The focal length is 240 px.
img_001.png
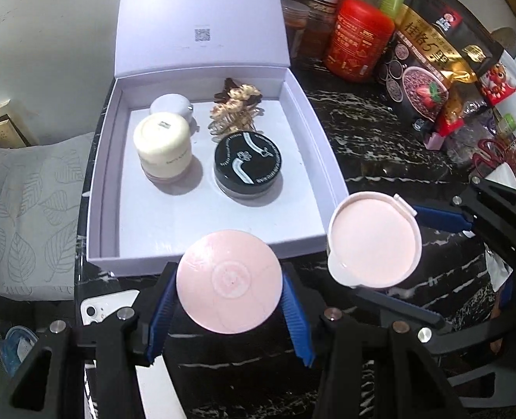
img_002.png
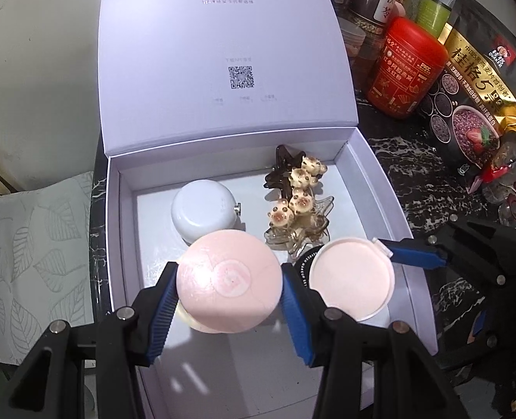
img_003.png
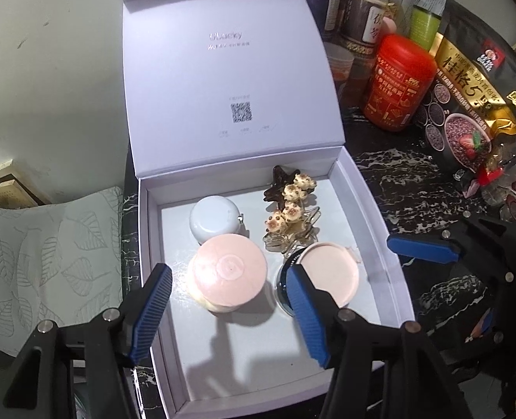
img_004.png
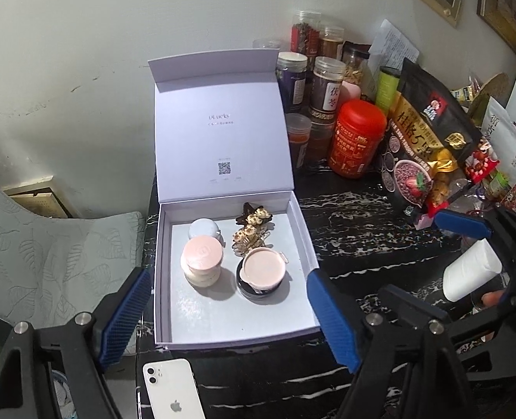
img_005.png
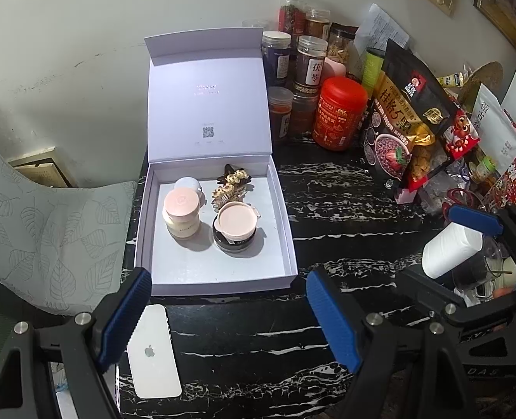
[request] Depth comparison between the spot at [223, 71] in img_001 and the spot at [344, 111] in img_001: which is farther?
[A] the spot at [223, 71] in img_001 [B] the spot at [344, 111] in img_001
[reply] [B]
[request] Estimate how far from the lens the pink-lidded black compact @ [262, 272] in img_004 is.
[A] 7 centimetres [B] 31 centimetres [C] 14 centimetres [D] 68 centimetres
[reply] [B]
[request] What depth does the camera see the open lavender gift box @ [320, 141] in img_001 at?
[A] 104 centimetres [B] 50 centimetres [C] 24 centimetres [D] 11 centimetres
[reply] [C]
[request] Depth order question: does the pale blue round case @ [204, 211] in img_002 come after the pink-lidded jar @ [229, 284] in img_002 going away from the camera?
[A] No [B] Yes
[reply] [B]
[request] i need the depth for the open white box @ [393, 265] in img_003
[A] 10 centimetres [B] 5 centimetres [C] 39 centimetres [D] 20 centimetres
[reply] [D]
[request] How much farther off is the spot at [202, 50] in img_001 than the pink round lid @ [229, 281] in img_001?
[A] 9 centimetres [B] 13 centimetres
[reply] [B]
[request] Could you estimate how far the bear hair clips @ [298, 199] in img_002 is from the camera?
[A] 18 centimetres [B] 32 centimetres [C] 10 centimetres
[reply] [A]
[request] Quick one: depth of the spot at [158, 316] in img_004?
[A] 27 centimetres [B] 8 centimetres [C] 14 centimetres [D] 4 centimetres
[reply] [A]
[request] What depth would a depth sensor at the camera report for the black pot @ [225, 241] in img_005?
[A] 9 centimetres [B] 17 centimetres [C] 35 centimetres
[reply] [C]
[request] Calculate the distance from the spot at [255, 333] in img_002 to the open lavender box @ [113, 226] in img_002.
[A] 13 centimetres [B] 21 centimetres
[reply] [A]
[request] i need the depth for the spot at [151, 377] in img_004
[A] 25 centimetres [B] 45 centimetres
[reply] [A]
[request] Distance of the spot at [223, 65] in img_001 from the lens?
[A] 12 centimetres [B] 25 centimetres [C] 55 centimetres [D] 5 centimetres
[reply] [B]
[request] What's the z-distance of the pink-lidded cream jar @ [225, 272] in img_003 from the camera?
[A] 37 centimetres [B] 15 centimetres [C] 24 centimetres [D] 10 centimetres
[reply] [B]
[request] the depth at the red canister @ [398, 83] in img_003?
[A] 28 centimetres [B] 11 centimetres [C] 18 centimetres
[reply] [A]
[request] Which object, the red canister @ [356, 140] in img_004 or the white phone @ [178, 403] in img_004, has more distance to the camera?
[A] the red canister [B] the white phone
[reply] [A]
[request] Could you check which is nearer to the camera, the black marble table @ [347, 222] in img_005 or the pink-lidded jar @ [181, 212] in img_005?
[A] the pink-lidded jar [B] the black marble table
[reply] [A]
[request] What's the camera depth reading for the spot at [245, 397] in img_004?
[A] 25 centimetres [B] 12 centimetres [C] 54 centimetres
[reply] [A]
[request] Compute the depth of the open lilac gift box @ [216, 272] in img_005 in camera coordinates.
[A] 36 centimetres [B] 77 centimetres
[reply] [A]
